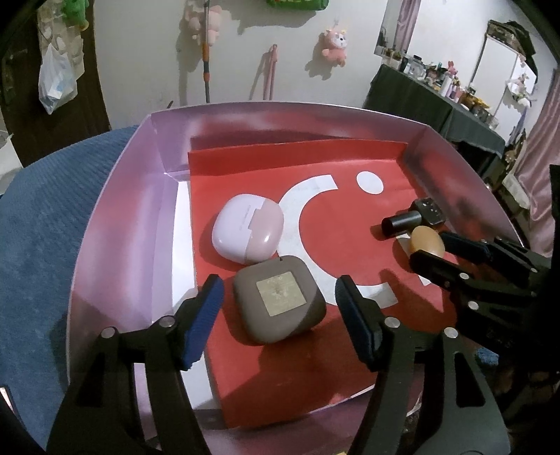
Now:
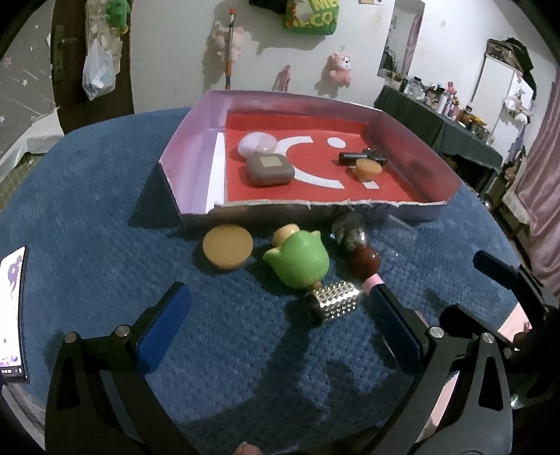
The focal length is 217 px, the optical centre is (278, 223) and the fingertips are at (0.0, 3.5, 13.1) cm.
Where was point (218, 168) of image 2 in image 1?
[184, 276]
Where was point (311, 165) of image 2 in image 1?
[342, 248]
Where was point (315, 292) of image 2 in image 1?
out of view
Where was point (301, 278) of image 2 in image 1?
out of view
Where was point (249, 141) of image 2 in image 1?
[233, 230]
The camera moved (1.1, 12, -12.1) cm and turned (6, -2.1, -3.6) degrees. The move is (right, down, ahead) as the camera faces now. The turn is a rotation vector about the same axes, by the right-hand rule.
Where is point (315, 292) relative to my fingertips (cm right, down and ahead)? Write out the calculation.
In image 1: out of view, so can't triangulate
Estimated depth: about 13.7 cm
Right of the camera: about 2.5 cm
Down from the camera: about 4.5 cm
Offset = (right, down, depth) - fingertips = (2.5, 4.5, 13.7) - (0.0, 3.5, 13.1) = (2.5, 1.0, 0.6) cm
Would the fingertips close on that exact spot? maybe
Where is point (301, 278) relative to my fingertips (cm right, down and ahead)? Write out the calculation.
In image 1: out of view, so can't triangulate
Estimated depth: about 14.2 cm
Right of the camera = (x - centre x) * depth / focal length = (301 - 278) * 14.2 / 217 = 1.5 cm
Down from the camera = (y - centre y) * depth / focal length = (278 - 223) * 14.2 / 217 = 3.6 cm
Offset = (right, down, depth) - fingertips = (1.5, 3.6, 14.2) - (0.0, 3.5, 13.1) = (1.5, 0.1, 1.1) cm
Would the fingertips close on that exact spot? maybe
